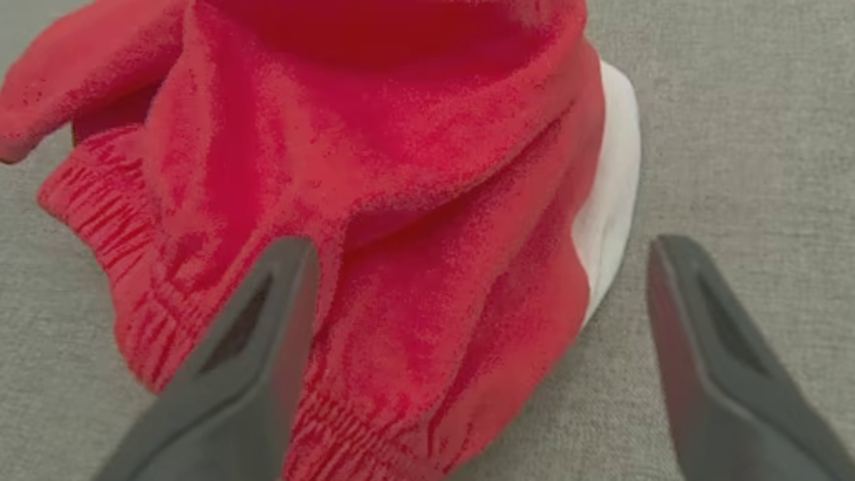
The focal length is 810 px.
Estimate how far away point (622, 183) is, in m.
0.200
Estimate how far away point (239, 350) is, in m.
0.086
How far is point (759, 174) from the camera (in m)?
0.214
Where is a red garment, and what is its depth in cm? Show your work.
Location: (323, 82)
Edge pixels: (118, 344), (582, 36)
Size in pixels = √((582 - 118)² + (344 - 36)²) = 557 px
Actual size ≈ 10.6 cm
Depth = focal length × actual size / size in pixels = 810 × 10.6 / 557 = 15.4 cm
